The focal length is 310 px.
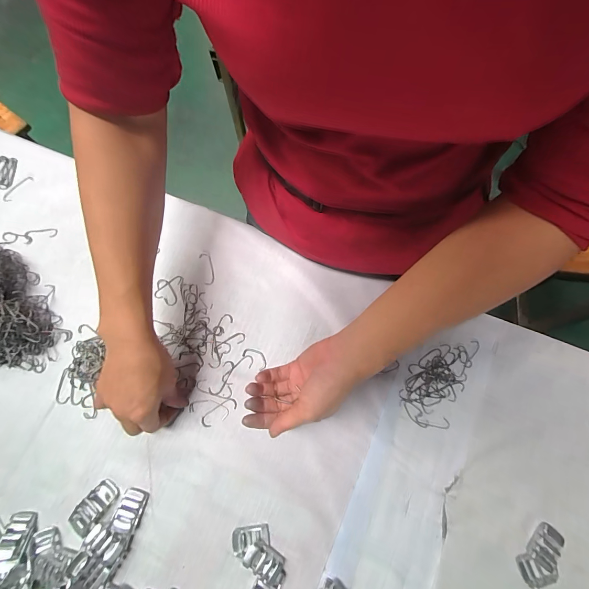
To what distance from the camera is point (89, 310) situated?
1.365 feet

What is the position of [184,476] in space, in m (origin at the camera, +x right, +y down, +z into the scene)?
(-0.124, 0.205, 0.354)

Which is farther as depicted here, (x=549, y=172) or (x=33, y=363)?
(x=33, y=363)

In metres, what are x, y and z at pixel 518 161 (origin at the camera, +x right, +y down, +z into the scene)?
(0.175, -0.103, 0.245)

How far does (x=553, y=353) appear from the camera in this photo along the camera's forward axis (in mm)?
382

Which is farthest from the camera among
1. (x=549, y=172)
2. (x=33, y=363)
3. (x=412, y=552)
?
(x=33, y=363)

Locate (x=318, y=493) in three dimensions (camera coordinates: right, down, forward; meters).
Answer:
(0.026, 0.220, 0.347)

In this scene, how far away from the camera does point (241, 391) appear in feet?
1.24

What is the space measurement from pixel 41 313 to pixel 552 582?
65.6cm

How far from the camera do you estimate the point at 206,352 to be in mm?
393

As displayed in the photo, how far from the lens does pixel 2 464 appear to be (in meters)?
0.36

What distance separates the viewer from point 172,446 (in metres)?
0.36

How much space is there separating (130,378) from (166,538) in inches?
7.56

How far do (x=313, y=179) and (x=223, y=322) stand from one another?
0.21 m

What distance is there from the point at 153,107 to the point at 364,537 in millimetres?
474

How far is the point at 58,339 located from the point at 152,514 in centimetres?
24.3

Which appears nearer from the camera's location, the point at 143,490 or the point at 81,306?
the point at 143,490

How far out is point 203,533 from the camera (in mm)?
342

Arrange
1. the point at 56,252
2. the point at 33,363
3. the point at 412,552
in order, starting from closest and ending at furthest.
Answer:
1. the point at 412,552
2. the point at 33,363
3. the point at 56,252

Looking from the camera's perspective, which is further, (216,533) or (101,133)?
(216,533)

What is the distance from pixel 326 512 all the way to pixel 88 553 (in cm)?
24.9

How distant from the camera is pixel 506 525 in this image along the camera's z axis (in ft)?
1.11

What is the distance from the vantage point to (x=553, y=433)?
357 mm
